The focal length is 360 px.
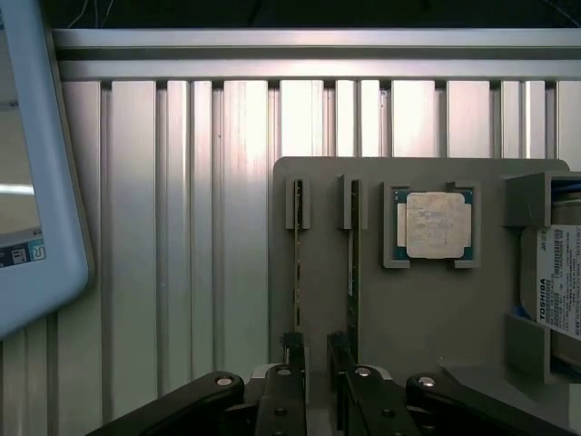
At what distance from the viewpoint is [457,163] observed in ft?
0.811

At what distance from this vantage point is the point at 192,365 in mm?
252

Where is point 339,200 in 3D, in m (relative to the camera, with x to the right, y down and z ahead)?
(0.033, -0.015, 0.241)

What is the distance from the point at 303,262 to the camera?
245 mm

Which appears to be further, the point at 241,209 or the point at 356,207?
the point at 241,209

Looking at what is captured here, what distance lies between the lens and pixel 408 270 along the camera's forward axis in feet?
0.803

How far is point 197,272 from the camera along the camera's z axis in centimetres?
25.3

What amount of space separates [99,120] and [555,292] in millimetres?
316

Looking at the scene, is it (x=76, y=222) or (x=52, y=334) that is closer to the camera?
(x=76, y=222)

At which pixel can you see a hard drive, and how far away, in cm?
(555, 272), 20.7 cm

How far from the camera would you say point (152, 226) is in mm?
252

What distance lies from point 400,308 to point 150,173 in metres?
0.198

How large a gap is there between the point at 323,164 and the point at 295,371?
0.164 meters

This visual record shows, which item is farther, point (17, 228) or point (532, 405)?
point (17, 228)

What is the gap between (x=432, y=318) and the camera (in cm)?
24.5

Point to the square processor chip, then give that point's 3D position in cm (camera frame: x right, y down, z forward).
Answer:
[437, 226], at (9.6, 0.3, 23.2)

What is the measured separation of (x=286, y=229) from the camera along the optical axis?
0.813ft

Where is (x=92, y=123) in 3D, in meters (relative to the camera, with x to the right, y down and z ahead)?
(-0.141, -0.070, 0.252)

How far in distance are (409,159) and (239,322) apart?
164mm
